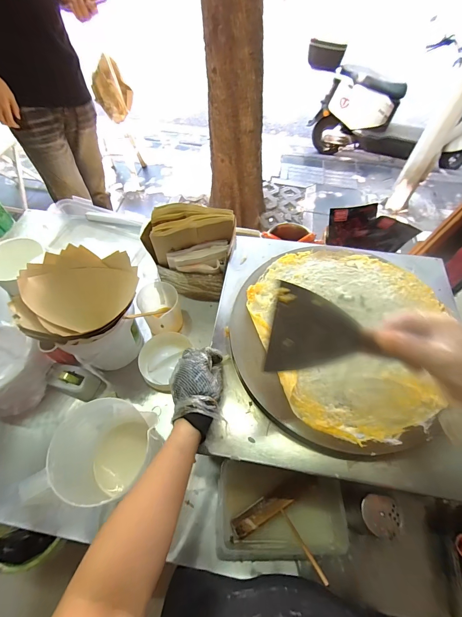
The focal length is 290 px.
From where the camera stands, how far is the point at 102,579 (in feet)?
0.847

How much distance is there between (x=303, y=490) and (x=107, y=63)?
4.566 feet

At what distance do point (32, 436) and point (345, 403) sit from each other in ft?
2.031

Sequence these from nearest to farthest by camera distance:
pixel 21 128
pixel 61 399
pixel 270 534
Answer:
pixel 270 534, pixel 61 399, pixel 21 128

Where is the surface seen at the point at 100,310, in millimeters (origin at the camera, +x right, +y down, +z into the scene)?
(-289, 4, 644)

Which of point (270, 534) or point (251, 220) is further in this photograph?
point (251, 220)

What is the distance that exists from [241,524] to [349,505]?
200 mm

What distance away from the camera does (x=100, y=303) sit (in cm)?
64.4

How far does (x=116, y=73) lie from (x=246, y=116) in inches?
35.18

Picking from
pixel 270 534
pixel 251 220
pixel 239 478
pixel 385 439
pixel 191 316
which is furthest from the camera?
pixel 251 220

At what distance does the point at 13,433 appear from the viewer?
59.7 cm

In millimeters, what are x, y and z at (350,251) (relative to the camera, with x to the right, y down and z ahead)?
(251, -120, 609)

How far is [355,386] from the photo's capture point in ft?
1.489

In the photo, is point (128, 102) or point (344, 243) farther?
point (128, 102)

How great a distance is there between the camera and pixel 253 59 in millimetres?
1552

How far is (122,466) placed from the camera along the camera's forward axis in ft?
1.838

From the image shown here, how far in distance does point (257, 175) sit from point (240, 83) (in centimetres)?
54.0

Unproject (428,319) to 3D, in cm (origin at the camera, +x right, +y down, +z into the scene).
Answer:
(20.9, 1.1, 30.7)

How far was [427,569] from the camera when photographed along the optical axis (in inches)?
20.57

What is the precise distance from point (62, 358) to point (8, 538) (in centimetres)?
64.7

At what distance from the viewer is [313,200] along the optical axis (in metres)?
2.502

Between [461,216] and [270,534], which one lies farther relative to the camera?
[461,216]

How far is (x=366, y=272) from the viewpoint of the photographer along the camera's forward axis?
575 millimetres
